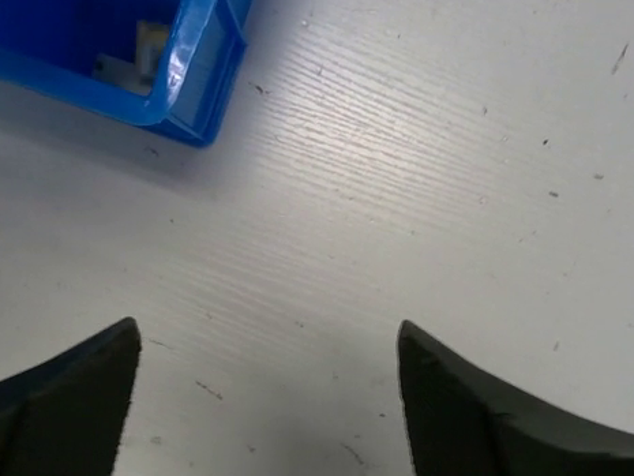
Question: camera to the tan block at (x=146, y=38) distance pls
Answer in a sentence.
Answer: It's 25.1 cm away.

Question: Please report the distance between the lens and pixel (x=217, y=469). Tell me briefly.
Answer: Estimated at 27.1 cm.

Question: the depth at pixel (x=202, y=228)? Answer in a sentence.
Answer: The depth is 27.0 cm.

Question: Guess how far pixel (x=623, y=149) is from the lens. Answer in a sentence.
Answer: It's about 26.1 cm away.

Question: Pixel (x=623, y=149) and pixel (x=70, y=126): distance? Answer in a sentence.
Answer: It comes to 27.3 cm.

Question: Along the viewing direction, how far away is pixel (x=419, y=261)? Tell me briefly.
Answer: About 26.6 cm.

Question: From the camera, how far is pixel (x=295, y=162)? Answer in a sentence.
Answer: The depth is 26.8 cm.

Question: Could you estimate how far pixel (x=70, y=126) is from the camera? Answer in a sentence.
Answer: Pixel (x=70, y=126) sits about 27.2 cm away.

